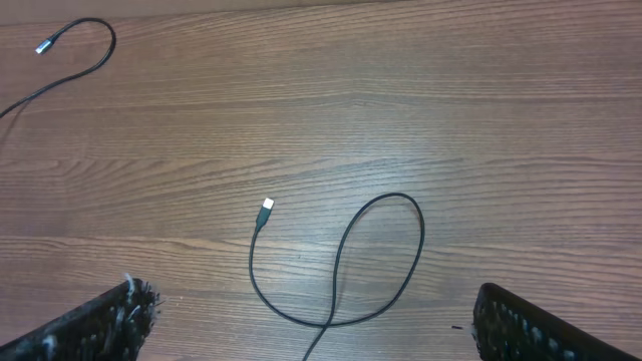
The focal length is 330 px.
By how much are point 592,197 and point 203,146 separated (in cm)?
55.1

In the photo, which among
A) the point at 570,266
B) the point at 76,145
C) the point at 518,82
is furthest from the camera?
the point at 76,145

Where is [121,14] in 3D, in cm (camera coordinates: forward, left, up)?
(56.1, 34.1, 28.7)

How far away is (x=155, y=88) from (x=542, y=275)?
0.63 m

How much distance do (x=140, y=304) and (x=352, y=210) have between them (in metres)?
0.38

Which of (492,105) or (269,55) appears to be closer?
(492,105)

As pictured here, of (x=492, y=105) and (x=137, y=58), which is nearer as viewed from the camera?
(x=492, y=105)

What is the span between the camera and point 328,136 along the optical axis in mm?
483

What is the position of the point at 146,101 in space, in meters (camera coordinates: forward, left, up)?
(0.528, 0.279, 0.126)

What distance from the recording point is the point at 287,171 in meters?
0.48

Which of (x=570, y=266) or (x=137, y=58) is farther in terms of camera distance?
(x=137, y=58)

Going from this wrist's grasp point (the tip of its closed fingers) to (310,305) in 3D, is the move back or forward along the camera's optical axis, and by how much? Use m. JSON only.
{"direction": "forward", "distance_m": 0.350}

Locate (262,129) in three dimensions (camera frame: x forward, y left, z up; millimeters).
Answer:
(497, 85, 75)

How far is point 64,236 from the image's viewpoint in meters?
0.51

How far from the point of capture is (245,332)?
17.68 inches

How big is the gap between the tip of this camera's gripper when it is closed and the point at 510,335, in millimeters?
50

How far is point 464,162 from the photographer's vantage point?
1.486 feet

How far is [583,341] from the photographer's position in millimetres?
62

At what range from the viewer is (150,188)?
0.50 m

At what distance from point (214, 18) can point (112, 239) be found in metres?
0.39

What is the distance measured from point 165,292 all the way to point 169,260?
46mm

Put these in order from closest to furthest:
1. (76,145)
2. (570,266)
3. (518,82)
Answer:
(570,266)
(518,82)
(76,145)

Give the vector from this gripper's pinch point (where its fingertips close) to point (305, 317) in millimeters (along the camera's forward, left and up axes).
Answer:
(348, 17, -154)

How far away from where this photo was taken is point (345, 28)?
50.9 centimetres

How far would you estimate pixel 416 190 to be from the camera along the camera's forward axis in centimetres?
45.4

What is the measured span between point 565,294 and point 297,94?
45.2 cm

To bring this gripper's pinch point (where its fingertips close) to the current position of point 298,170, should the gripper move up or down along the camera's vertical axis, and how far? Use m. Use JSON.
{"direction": "up", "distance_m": 0.047}
